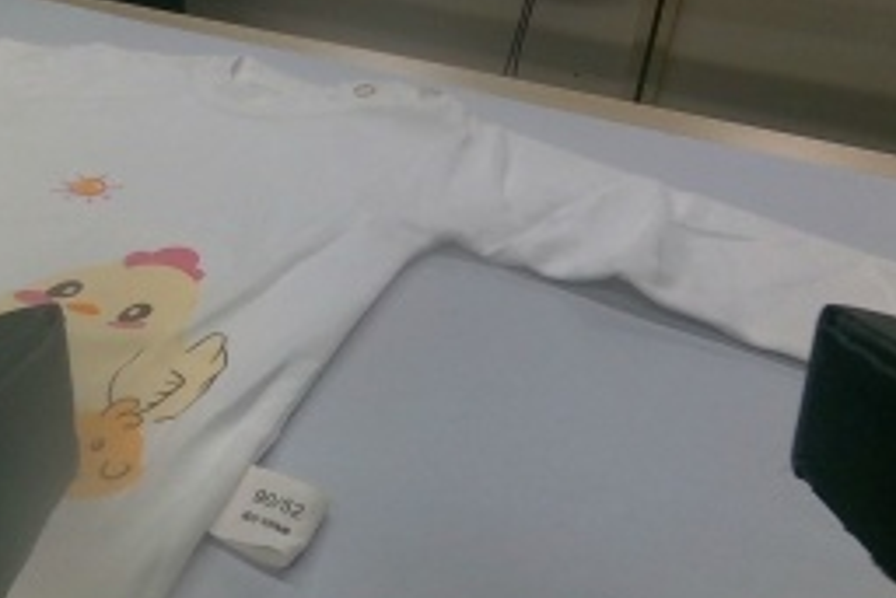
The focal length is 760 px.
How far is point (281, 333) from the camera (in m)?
0.245
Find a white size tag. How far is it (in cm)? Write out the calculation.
Location: (267, 519)
Edges: (245, 558), (296, 479)
Size in pixels = sqrt((296 - 245)^2 + (558 - 479)^2) = 94 px
Actual size ≈ 2.3 cm
Distance = focal length * actual size / size in pixels = 760 * 2.3 / 94 = 18.6 cm
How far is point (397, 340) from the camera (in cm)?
24.8
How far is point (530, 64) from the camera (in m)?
1.509
